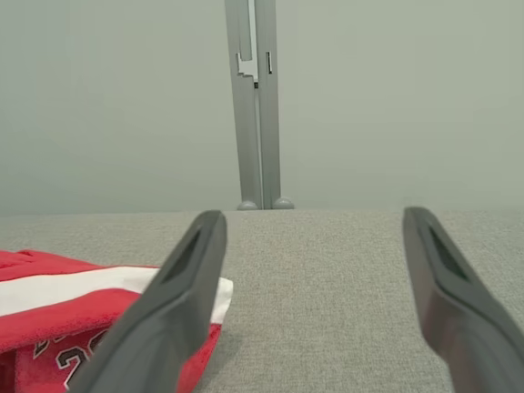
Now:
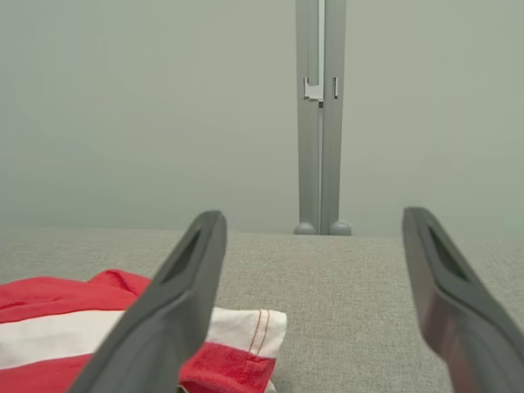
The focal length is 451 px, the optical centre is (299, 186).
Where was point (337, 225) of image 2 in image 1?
[279, 201]
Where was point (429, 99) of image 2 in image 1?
[363, 72]
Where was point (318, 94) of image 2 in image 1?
[252, 69]
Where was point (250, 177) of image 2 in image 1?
[188, 158]
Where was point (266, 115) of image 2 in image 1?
[200, 94]
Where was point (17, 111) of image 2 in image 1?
out of view
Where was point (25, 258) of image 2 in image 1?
out of view
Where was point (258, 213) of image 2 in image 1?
[199, 194]
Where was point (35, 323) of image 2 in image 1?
out of view
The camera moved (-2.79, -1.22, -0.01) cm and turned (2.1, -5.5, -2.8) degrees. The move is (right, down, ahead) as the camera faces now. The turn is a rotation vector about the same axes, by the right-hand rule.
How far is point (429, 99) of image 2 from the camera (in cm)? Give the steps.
Match in image 1: (363, 72)
Lens distortion: small
Corrected for the turn = (363, 72) rotated by (-2.1, 5.5, 2.8) degrees = (412, 92)
Parallax in x = 412 - 429 = -17 px
Pixels from centre = 412 - 299 = 113 px
Depth = (focal length · move right - pixels from centre · move ahead) / parallax = (451 · (-2.79) - 113 · (-0.01)) / (-17) = (-1258.29 - (-1.13)) / (-17) = -1257.16 / (-17) = 74.0 cm
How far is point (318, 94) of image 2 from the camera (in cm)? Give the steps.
Match in image 1: (252, 69)
Lens distortion: small
Corrected for the turn = (252, 69) rotated by (-2.1, 5.5, 2.8) degrees = (301, 86)
Parallax in x = 301 - 318 = -17 px
Pixels from centre = 301 - 299 = 2 px
Depth = (focal length · move right - pixels from centre · move ahead) / parallax = (451 · (-2.79) - 2 · (-0.01)) / (-17) = (-1258.29 - (-0.02)) / (-17) = -1258.27 / (-17) = 74.0 cm
